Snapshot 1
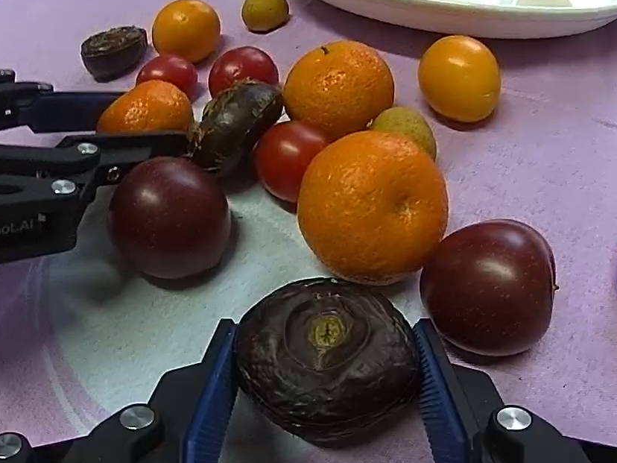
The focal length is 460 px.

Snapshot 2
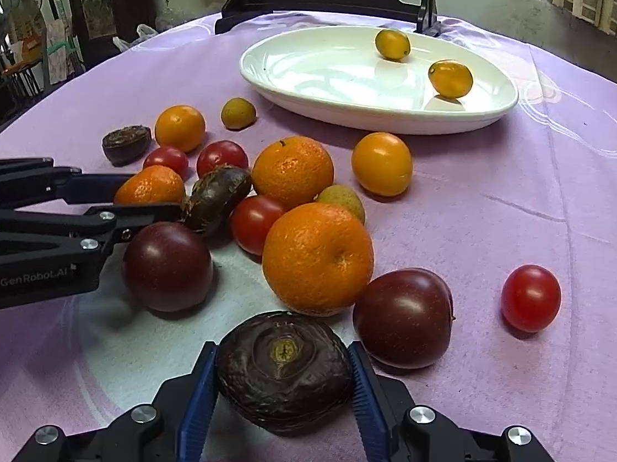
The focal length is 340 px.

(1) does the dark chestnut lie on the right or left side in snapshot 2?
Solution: right
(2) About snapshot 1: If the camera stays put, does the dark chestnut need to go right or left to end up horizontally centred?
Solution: left
